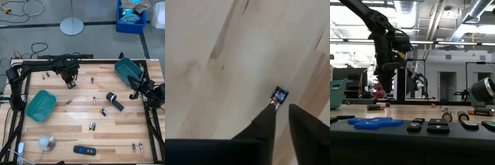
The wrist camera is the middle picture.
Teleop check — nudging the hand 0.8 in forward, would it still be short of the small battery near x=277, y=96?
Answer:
yes
